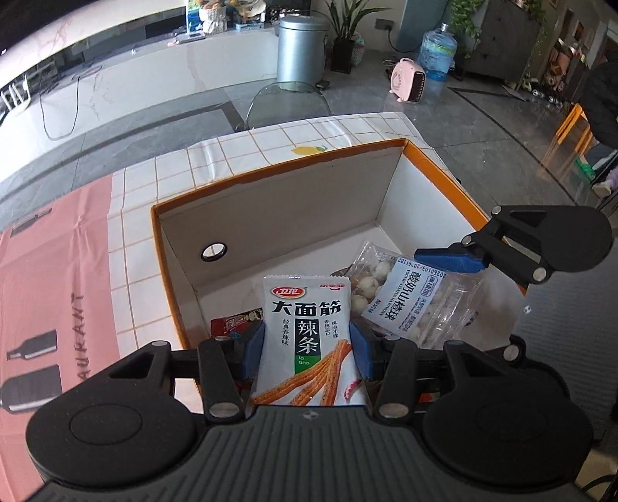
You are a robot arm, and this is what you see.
the point at 122,118 distance from lens: 110.8 centimeters.
Euclidean distance the point at 185,145 to the point at 122,118: 54.3 centimeters.
the point at 493,280 distance from lens: 18.6 centimeters.
depth reading for the point at 203,376: 7.4 centimeters.
camera range to the point at 347,173: 22.5 centimeters.
straight-line distance the point at 268,345 to the point at 444,194: 17.7 centimeters.
camera range to the point at 185,145: 100.3 centimeters.
